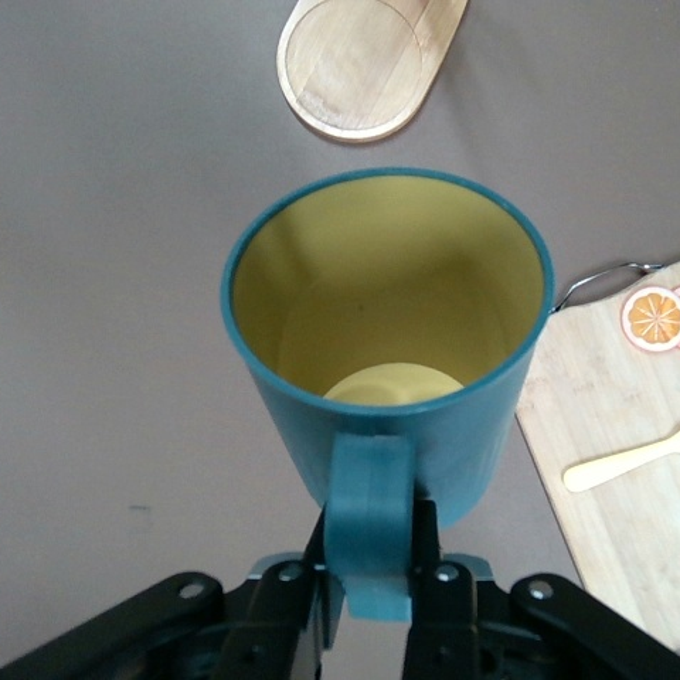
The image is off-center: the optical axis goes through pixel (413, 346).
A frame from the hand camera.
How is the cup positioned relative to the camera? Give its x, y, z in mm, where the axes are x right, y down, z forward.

(-10, -19, 197)

